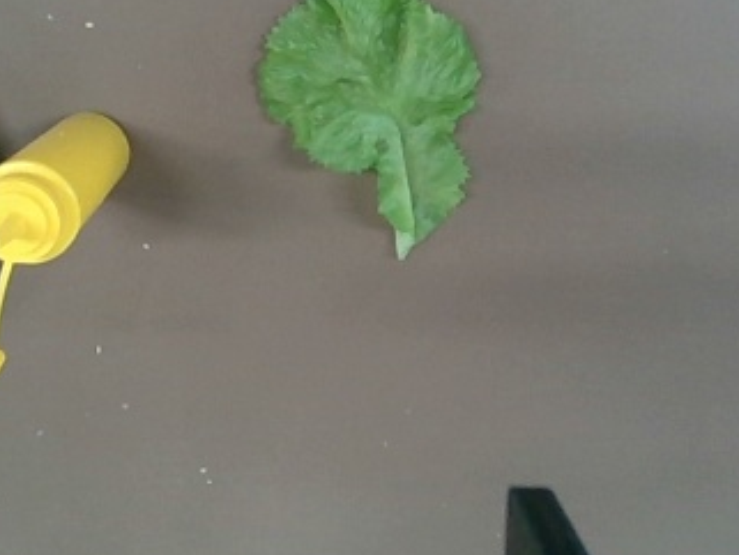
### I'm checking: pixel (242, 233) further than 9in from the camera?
yep

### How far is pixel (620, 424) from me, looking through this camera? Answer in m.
Depth: 0.606m.

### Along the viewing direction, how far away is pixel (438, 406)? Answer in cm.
Around 59.1cm.

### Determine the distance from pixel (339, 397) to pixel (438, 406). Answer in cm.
6.4cm

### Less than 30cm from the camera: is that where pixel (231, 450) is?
nope

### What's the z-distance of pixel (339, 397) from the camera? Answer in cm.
About 58.4cm from the camera.

